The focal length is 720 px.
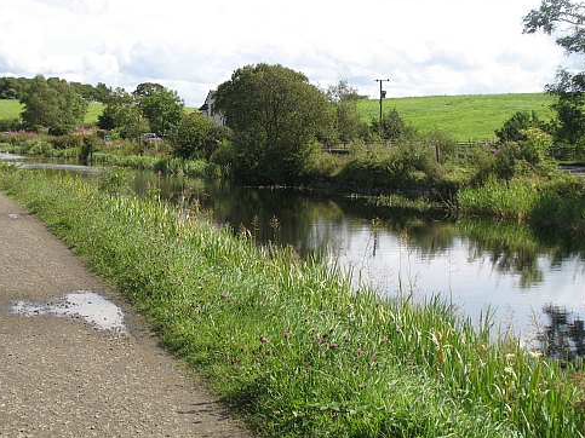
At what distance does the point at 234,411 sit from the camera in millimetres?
5861

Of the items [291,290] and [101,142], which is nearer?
[291,290]

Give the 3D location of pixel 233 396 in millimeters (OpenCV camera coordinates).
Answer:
(-508, 1517, 6134)

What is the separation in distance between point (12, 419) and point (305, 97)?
44.1 meters

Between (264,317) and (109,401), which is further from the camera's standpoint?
(264,317)

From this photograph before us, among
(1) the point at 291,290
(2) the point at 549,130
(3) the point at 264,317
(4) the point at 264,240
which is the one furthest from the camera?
(2) the point at 549,130

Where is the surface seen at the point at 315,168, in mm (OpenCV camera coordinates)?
(1439, -3167, 45619)

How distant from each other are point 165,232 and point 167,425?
9028mm

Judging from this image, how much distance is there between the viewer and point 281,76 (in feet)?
158

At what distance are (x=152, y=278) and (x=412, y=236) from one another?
1558 cm

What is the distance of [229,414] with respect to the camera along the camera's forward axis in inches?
229

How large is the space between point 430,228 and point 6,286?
18.9m

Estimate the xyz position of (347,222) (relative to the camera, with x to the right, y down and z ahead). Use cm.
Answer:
(213, 12, 2841)

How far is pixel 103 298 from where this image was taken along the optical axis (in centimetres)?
994

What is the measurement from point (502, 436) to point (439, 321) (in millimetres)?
4119

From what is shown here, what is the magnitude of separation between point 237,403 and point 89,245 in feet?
27.4

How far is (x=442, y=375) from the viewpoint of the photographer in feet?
21.4

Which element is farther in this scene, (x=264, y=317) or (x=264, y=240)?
(x=264, y=240)

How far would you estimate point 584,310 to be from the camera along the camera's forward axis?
1448 cm

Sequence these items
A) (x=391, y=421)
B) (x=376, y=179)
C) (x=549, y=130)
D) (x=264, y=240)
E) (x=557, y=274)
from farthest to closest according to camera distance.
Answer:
(x=376, y=179) > (x=549, y=130) > (x=264, y=240) > (x=557, y=274) > (x=391, y=421)

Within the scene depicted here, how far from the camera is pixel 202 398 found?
615cm

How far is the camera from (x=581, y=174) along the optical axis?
33203 mm

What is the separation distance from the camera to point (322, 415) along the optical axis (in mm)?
5327
